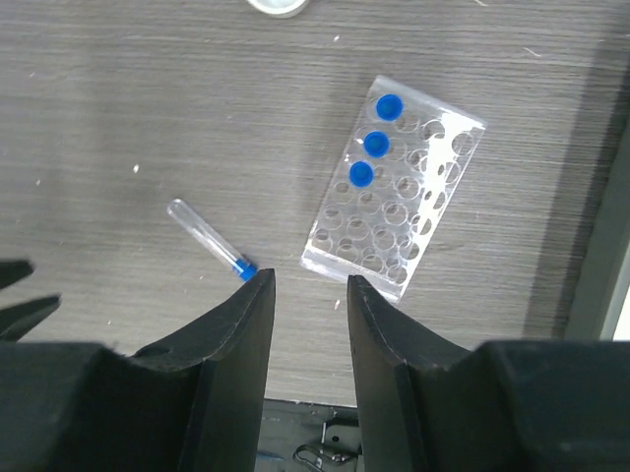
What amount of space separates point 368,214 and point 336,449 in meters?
0.213

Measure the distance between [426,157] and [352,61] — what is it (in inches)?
3.30

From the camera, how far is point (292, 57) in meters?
0.262

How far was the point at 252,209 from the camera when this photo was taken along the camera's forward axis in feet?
0.957

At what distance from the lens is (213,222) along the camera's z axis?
0.972ft

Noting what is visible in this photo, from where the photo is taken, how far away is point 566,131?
26.5 centimetres

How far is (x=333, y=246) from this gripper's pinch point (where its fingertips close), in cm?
14.7

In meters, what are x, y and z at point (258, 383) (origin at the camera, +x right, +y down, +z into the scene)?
(-0.017, 0.042, 0.109)

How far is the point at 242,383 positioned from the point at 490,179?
0.248m

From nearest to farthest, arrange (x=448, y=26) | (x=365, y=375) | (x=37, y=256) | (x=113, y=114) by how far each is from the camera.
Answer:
(x=365, y=375)
(x=448, y=26)
(x=113, y=114)
(x=37, y=256)

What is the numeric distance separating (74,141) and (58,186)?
3.9 centimetres

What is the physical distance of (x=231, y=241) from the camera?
0.981 feet

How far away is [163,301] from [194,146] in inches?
5.10

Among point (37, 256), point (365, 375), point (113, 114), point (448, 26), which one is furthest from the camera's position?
point (37, 256)

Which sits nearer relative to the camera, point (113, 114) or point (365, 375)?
point (365, 375)

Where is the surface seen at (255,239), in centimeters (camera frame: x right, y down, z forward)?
(-4.7, 0.3, 29.8)

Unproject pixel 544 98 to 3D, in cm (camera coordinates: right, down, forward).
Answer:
(15.6, -9.3, 26.0)

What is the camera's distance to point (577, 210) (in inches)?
10.96

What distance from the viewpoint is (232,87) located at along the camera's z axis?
270 mm

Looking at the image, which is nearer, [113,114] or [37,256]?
[113,114]

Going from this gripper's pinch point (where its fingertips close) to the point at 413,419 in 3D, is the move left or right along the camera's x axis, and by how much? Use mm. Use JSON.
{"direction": "right", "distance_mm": 17}

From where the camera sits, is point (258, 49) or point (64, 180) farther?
point (64, 180)

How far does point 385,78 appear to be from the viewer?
0.263m

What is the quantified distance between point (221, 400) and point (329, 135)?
0.758 feet

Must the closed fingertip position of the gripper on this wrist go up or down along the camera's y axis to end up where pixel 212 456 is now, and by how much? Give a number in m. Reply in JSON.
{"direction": "down", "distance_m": 0.023}

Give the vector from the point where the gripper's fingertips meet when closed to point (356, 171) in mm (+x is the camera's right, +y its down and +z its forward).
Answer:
(23, -50, 46)

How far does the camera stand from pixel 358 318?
0.347 feet
